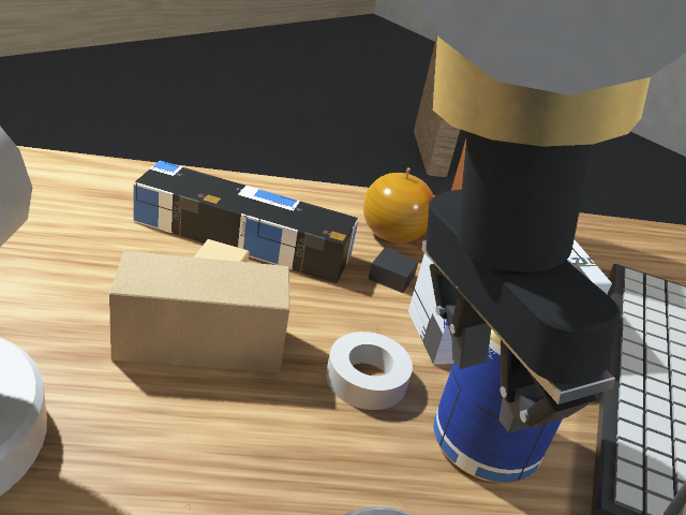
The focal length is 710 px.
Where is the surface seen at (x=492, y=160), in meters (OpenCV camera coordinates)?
(0.053, -0.034, 0.251)

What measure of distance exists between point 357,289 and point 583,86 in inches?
15.92

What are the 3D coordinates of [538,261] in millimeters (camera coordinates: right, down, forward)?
(73, 1, 266)

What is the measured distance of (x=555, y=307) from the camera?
254 mm

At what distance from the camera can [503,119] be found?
226 mm

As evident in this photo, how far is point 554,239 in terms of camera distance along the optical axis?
10.34 inches

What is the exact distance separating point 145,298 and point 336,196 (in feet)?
0.987

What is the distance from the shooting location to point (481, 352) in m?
0.341

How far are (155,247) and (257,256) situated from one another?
3.37 inches

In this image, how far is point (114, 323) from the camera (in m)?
0.463

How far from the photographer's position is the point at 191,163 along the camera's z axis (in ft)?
7.031

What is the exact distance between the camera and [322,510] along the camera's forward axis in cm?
41.4

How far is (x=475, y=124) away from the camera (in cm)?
23.4

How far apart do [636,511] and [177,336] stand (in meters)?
0.308

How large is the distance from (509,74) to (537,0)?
0.069 feet

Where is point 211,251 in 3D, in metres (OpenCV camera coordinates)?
(-0.101, -0.005, 0.544)

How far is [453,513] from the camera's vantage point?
16.83 inches
